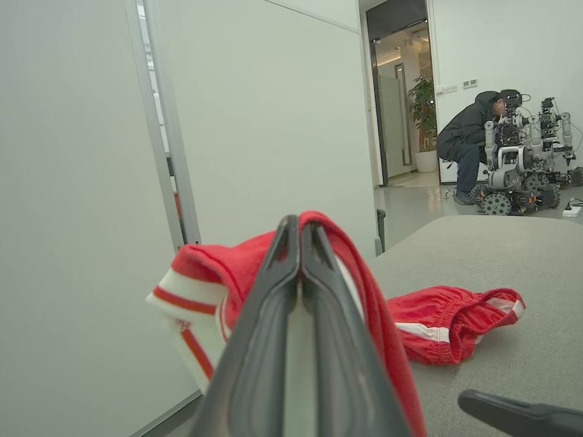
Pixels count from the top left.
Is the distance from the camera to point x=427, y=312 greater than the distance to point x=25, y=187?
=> No
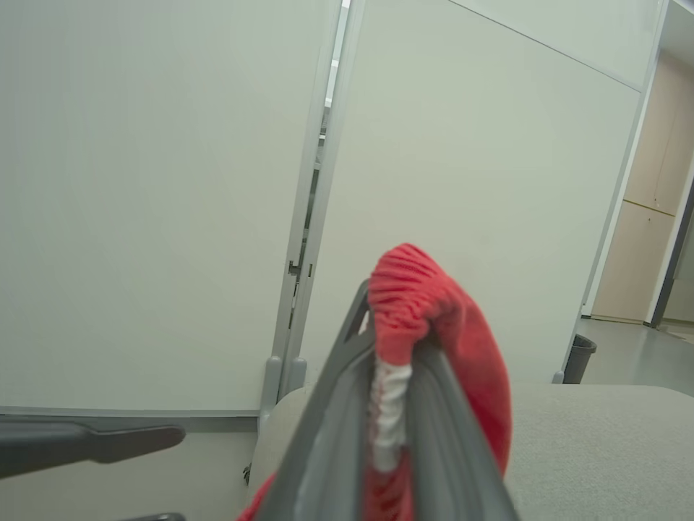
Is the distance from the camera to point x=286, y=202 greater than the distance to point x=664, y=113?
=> No
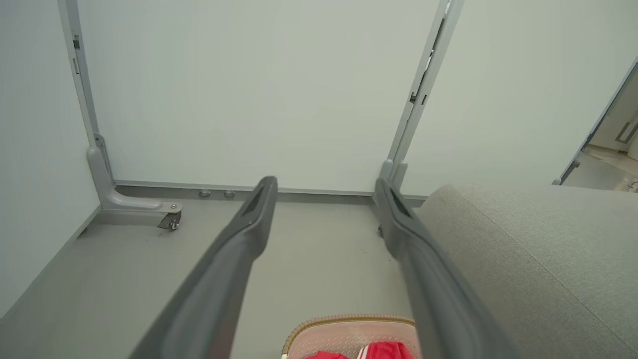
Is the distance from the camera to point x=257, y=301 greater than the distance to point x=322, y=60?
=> No
